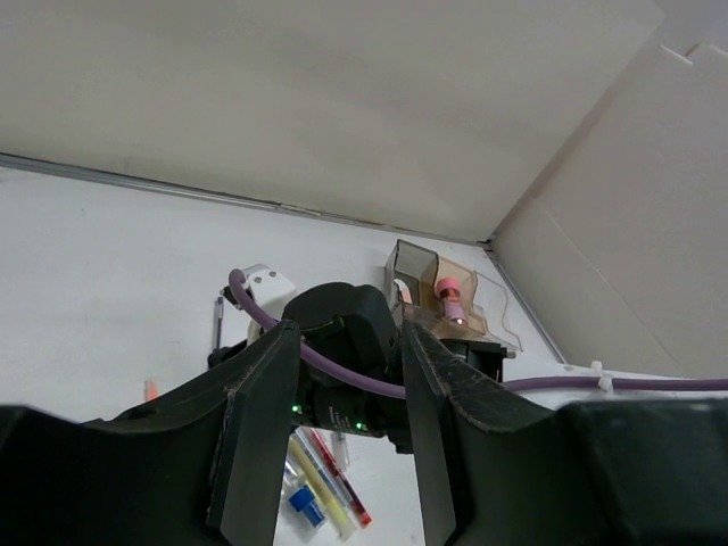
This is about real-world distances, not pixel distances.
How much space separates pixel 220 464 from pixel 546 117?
940 millimetres

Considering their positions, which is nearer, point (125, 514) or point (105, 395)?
point (125, 514)

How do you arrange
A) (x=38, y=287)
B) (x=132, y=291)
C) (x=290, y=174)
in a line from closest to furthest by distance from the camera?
(x=38, y=287), (x=132, y=291), (x=290, y=174)

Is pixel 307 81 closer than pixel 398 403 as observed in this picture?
No

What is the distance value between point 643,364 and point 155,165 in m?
0.890

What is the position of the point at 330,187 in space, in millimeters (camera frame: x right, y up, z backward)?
(-67, 169, -812)

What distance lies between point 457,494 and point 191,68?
2.141 ft

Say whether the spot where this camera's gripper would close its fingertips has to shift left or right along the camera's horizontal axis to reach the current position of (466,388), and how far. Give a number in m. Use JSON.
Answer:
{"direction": "right", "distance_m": 0.025}

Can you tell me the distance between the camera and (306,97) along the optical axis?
2.191 ft

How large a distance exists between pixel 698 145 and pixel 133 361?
0.906 metres

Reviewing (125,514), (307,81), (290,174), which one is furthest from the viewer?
(290,174)

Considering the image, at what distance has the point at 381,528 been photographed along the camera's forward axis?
471 millimetres

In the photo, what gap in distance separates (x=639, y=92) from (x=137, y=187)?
0.893 meters

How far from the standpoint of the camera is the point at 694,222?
2.429 feet

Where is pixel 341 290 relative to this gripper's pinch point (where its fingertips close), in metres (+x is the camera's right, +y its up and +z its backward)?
(-0.011, 0.009, -0.158)

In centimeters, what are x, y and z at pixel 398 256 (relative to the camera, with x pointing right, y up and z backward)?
(5.5, 4.0, -77.6)

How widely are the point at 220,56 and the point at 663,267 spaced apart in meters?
0.793

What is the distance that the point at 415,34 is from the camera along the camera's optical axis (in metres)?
0.653

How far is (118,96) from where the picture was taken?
1.890 ft

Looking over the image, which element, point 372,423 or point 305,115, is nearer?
point 372,423

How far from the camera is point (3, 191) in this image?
0.535m

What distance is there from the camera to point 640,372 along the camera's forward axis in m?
0.800

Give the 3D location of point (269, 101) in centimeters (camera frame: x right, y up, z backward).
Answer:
(-14.5, 26.2, -65.4)

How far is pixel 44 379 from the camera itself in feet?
1.359

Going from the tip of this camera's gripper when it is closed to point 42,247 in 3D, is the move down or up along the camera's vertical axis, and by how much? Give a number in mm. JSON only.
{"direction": "up", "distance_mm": 53}

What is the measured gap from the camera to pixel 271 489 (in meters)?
0.105

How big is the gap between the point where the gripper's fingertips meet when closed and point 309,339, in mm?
146
